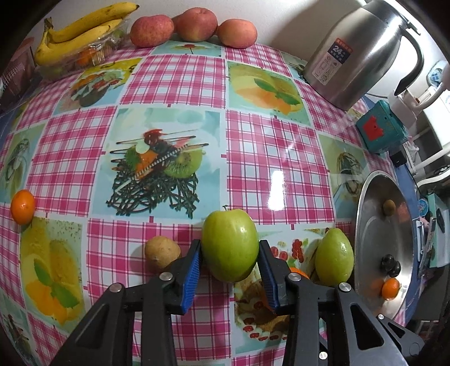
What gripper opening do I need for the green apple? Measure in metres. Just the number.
0.036
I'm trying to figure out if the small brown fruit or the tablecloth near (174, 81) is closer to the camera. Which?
small brown fruit
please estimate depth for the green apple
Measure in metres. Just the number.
0.097
